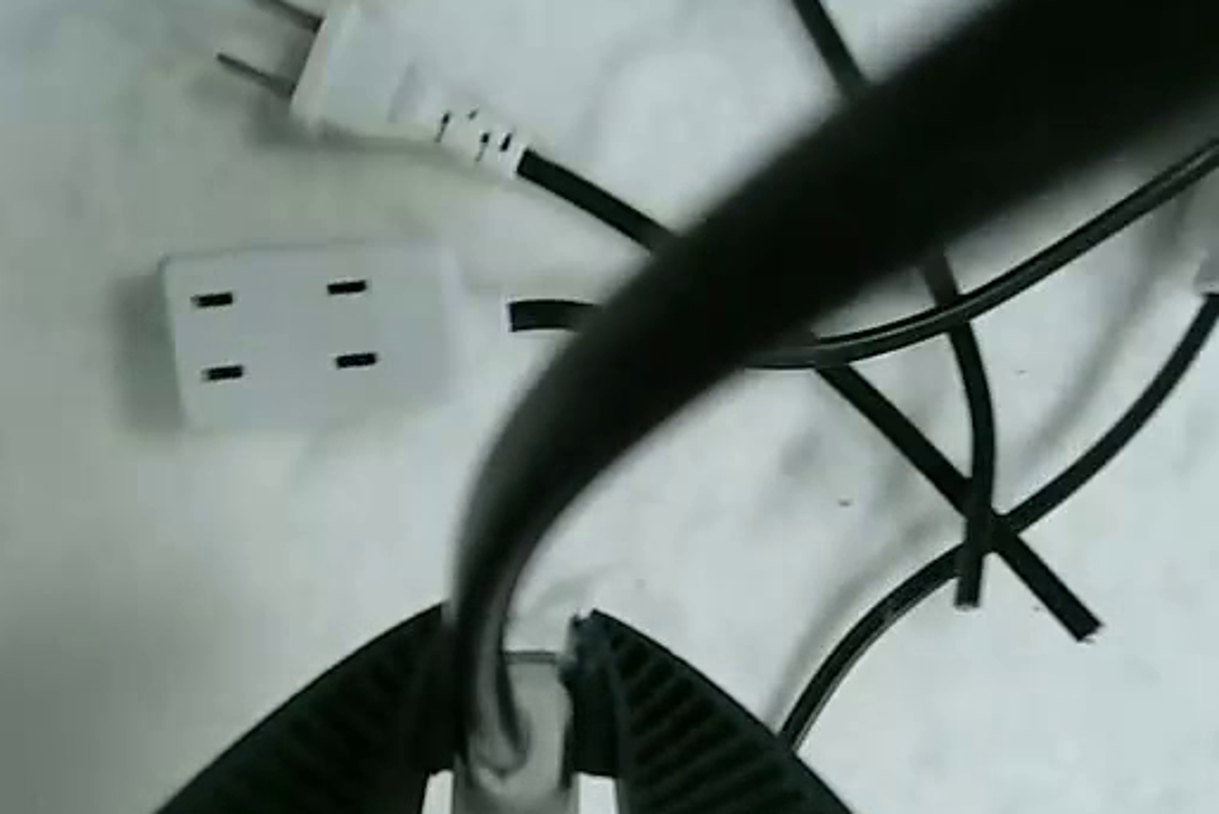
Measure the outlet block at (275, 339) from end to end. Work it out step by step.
Actual size ≈ 4.9 cm
Opposite edges: (169, 346), (457, 329)
Apparent size = √((457 − 169)² + (346 − 329)²) = 289 px
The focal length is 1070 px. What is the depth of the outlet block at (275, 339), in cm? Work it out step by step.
Depth = focal length × actual size / apparent size = 1070 × 4.9 / 289 = 18.1 cm
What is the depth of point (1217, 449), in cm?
19.9
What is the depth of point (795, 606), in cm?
19.9
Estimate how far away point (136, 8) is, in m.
0.188
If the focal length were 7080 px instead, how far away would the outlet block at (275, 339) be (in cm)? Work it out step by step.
Depth = focal length × actual size / apparent size = 7080 × 4.9 / 289 = 120.0 cm
